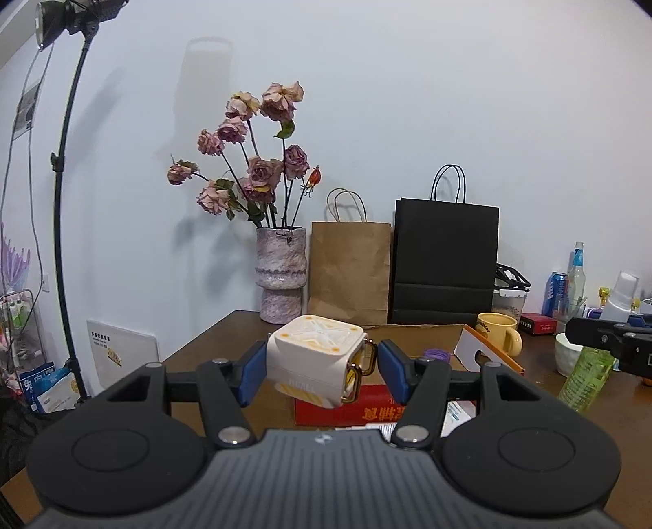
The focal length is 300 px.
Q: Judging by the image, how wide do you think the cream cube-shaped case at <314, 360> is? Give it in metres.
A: 0.052 metres.
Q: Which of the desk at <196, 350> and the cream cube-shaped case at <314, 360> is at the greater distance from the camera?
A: The desk.
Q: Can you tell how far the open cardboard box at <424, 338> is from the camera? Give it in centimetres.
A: 56.5 centimetres.
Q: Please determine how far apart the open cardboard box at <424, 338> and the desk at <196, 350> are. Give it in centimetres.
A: 45.2 centimetres.
